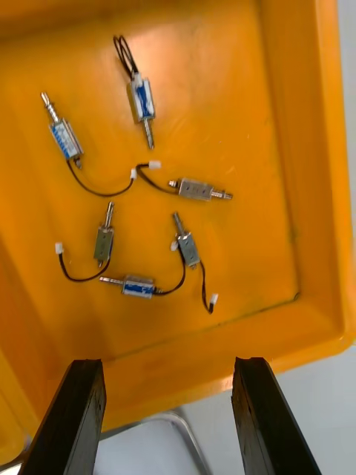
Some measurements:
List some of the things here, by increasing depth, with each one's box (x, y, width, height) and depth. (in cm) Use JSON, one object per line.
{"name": "small metal solenoid", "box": [41, 92, 43, 76], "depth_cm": 22.9}
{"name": "small metal solenoid", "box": [128, 73, 27, 76], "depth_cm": 23.0}
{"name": "orange plastic bin", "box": [0, 0, 355, 463], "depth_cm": 25.7}
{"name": "small metal solenoid", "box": [168, 178, 65, 23], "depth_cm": 25.8}
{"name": "small metal solenoid", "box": [93, 202, 21, 65], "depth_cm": 25.8}
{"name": "small metal solenoid", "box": [173, 212, 27, 57], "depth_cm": 27.1}
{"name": "small metal solenoid", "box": [99, 275, 56, 24], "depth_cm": 27.4}

